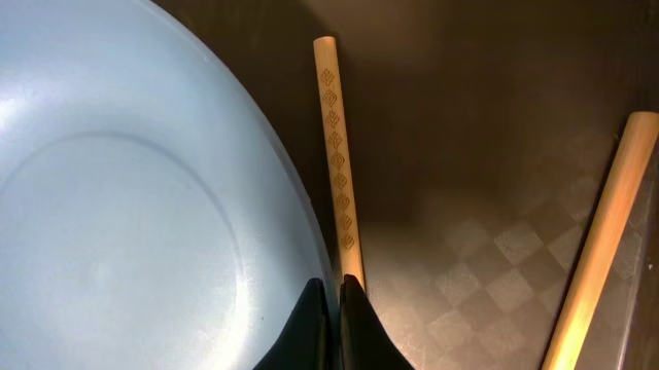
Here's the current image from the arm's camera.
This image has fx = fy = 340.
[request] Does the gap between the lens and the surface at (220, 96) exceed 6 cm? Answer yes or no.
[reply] yes
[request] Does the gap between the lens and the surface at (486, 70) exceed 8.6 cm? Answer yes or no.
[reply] yes
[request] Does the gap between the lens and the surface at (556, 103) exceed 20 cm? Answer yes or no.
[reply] no
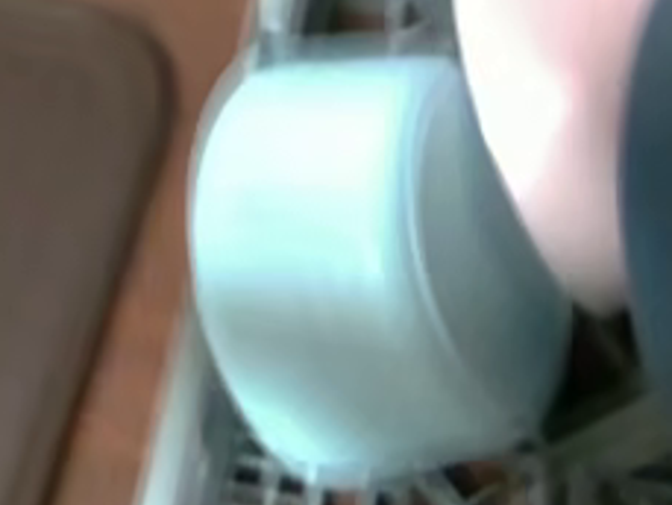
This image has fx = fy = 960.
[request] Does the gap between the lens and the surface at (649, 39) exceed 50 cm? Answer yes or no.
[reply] no
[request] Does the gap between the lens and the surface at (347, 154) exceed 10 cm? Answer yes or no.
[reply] yes
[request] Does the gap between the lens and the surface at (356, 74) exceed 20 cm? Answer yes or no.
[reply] yes
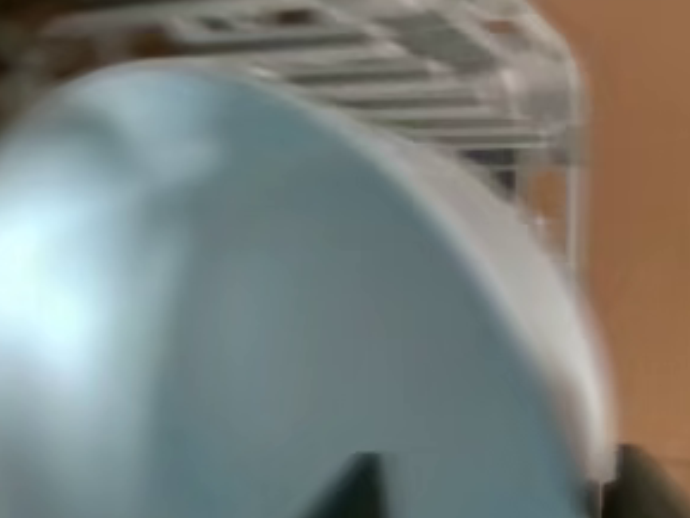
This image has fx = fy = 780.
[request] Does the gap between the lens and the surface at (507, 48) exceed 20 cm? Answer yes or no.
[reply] yes
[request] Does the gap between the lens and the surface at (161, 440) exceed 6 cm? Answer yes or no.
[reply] yes
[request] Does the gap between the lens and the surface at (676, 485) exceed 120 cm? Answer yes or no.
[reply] no
